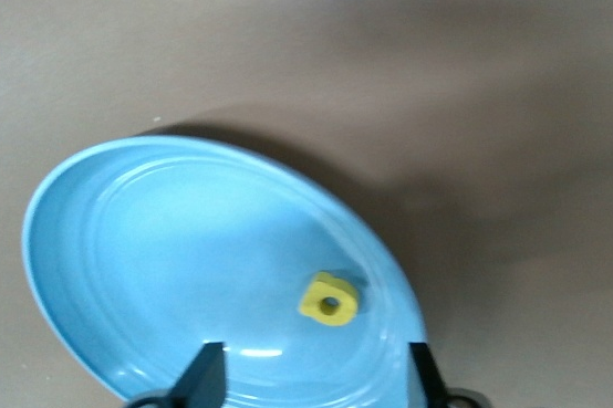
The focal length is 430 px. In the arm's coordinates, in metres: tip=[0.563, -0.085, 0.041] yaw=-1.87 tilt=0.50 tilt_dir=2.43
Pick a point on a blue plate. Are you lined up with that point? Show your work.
Blue plate: pixel (168, 243)
Spot straight below the gripper: (337, 294)
Error right in the image: about -0.084 m
Error up in the image: about 0.014 m
Image right, in the arm's axes = (cos(yaw), sin(yaw)) = (cos(-1.87), sin(-1.87)) = (-0.295, -0.956)
Image up, in the arm's axes = (-sin(yaw), cos(yaw)) = (0.956, -0.295)
Move = error right * image right + error up * image up = -0.084 * (-0.295, -0.956) + 0.014 * (0.956, -0.295) = (0.038, 0.076) m
Target = tip + move = (0.563, -0.085) + (0.038, 0.076) = (0.601, -0.009) m
Distance to move = sqrt(0.038^2 + 0.076^2) = 0.085 m
Lined up (within 0.02 m)? 0.085 >= 0.02, so no
